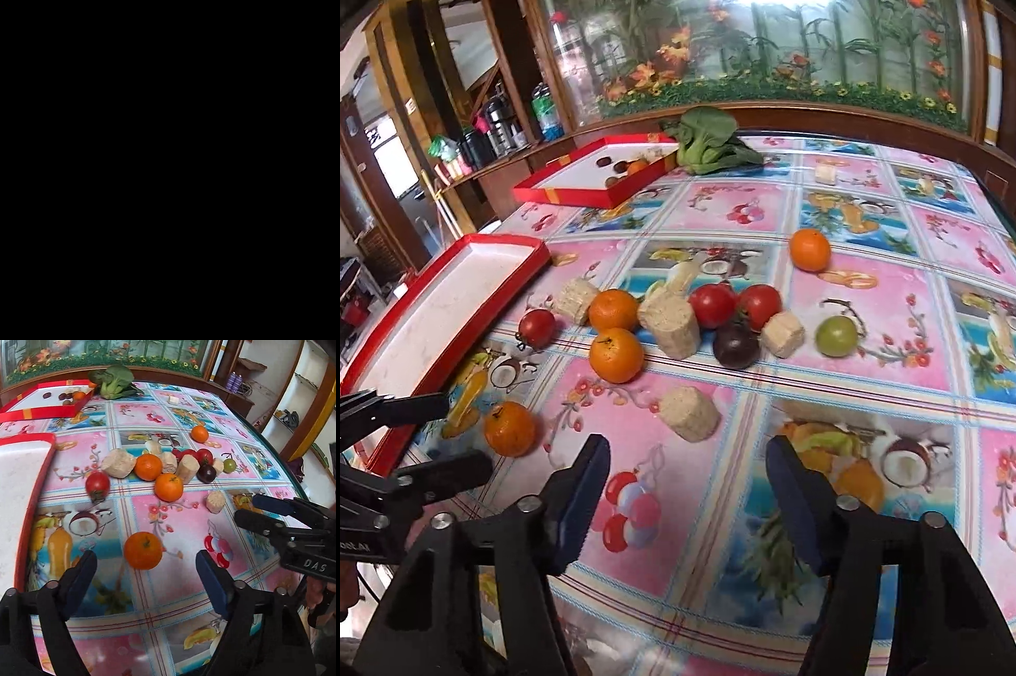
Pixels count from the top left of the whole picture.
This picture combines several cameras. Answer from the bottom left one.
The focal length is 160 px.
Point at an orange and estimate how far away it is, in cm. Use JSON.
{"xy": [142, 550], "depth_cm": 13.0}
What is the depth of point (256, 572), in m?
0.16
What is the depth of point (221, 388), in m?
1.05
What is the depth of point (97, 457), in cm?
22.1
